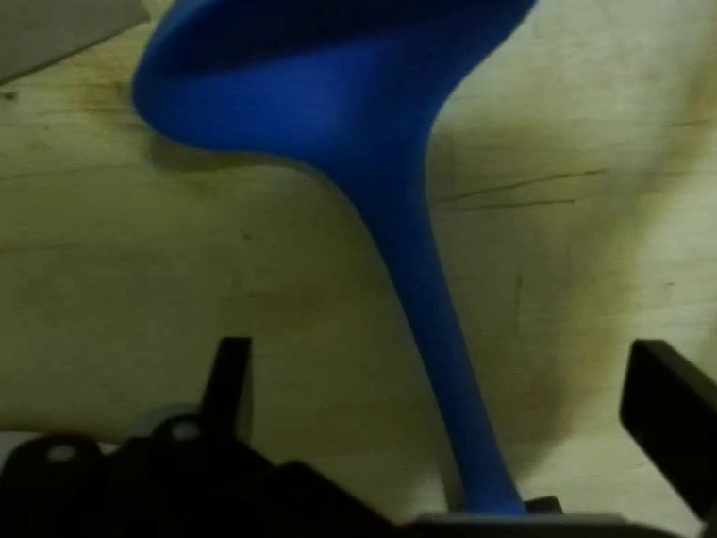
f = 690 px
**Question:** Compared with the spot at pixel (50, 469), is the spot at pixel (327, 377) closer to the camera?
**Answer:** No

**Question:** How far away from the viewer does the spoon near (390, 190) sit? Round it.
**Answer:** 18 cm

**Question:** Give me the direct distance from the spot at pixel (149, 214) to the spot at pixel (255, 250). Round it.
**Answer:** 3 cm

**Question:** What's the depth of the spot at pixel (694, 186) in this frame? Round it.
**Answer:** 20 cm

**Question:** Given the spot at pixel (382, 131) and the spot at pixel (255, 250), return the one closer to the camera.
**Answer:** The spot at pixel (382, 131)

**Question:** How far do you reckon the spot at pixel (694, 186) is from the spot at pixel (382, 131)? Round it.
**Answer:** 9 cm

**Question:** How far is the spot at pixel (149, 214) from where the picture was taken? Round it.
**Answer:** 20 cm

